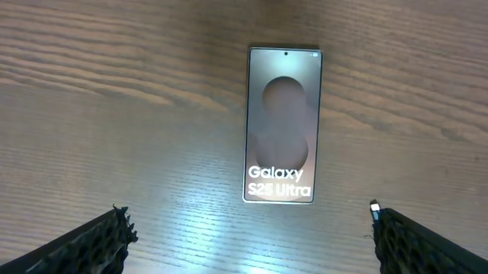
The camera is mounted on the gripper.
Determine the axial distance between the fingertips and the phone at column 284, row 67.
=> 0.187 meters
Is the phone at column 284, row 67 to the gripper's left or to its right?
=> Right
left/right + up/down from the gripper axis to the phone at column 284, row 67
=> Right 0.039 meters; up 0.025 meters
